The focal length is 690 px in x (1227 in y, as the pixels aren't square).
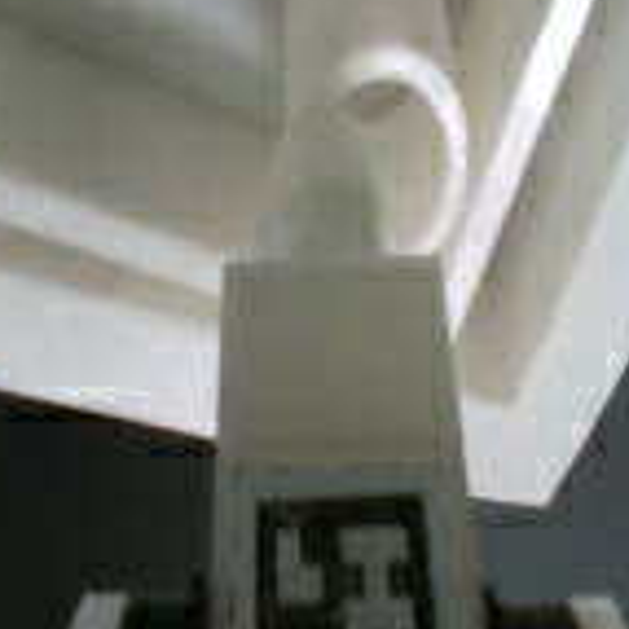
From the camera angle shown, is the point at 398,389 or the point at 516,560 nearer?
the point at 398,389

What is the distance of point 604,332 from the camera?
14.4 centimetres

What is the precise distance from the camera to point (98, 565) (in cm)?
22.1

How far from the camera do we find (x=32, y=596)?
226 millimetres

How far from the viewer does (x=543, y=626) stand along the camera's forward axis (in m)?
0.08

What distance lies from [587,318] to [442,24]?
0.05 metres

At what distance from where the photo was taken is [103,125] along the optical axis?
13.5 cm

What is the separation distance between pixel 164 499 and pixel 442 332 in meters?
0.14

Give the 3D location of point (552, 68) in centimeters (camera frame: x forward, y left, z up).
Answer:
(12.2, -4.2, 2.4)

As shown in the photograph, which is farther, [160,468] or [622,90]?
[160,468]

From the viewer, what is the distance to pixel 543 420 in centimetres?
15.5

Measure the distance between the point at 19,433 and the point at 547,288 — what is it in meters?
0.14

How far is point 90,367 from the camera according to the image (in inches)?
5.70

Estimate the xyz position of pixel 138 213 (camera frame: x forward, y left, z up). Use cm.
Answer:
(12.9, 3.3, 1.1)

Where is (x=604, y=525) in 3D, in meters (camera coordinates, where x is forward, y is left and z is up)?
(0.224, -0.091, -0.037)

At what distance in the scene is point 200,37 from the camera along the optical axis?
140 mm

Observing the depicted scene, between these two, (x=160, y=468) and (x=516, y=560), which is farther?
(x=516, y=560)

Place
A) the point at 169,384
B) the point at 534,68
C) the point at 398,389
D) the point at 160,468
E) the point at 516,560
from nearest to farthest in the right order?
the point at 398,389
the point at 534,68
the point at 169,384
the point at 160,468
the point at 516,560

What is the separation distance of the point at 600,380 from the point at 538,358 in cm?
1.5

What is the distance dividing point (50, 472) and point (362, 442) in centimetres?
14.6

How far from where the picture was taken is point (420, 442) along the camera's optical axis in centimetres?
8.0

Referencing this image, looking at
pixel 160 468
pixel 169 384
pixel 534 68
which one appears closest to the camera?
pixel 534 68
